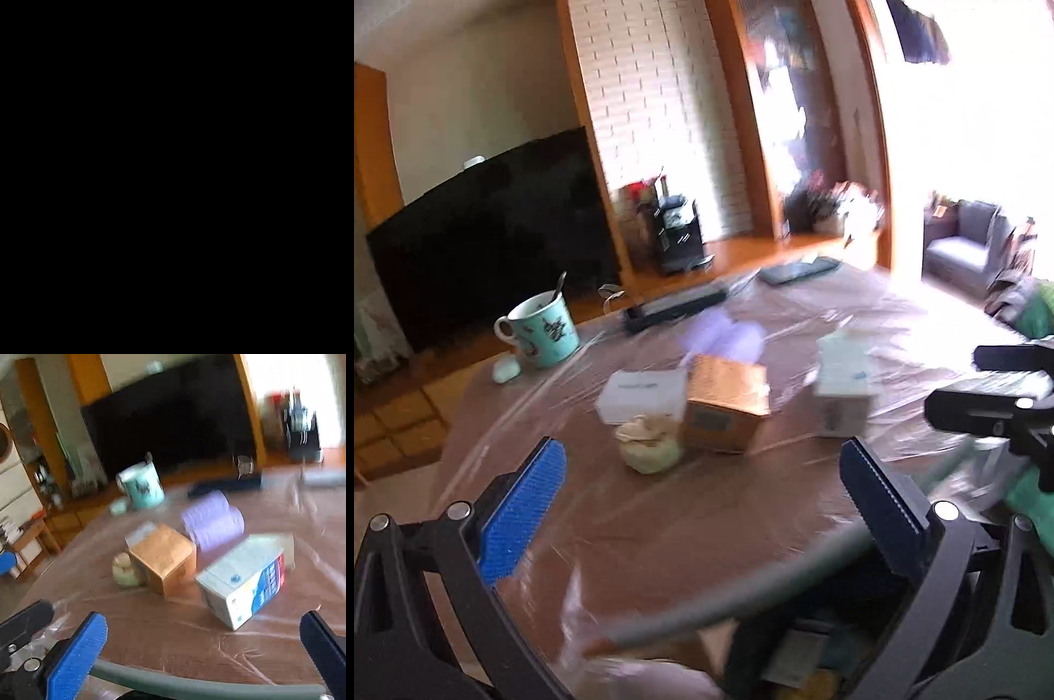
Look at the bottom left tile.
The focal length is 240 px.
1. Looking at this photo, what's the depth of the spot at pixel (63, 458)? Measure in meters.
It's about 2.37m away.
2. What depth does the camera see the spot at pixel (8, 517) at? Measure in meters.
That's 2.08m.
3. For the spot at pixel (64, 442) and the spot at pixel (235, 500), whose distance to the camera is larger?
It's the spot at pixel (64, 442).
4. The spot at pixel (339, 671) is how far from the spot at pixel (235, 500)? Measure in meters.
About 0.37m, straight-line.
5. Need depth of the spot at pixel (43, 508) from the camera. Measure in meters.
Approximately 2.62m.
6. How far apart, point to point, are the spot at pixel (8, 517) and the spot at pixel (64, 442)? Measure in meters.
Close to 0.99m.
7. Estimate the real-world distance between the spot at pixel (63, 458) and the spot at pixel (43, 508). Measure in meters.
Straight line: 0.69m.
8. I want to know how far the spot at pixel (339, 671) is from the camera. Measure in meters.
0.06m.
